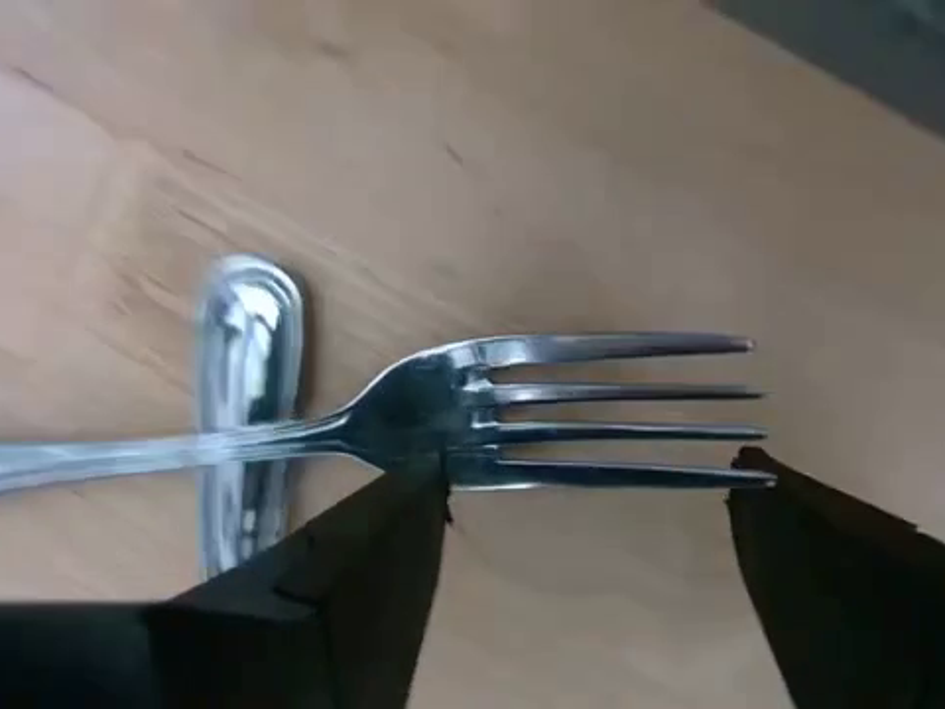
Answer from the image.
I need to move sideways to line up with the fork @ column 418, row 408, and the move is 3.0 cm to the left.
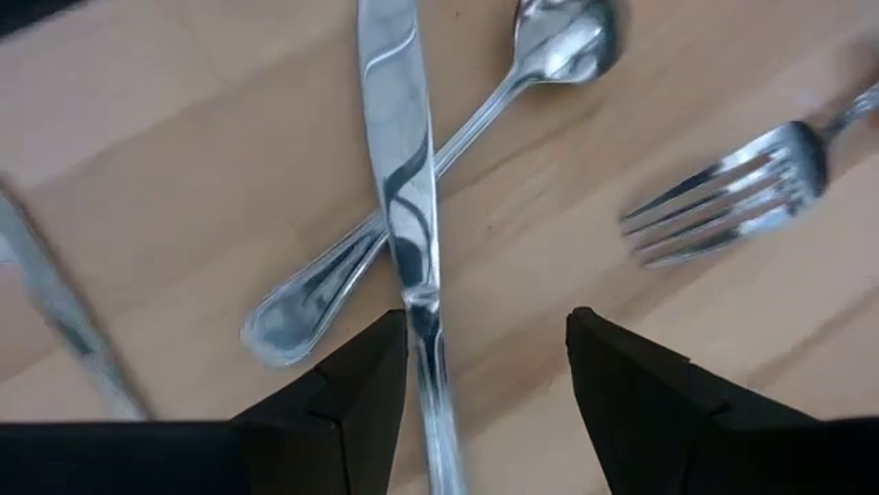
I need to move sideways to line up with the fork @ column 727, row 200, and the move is 9.0 cm to the right.
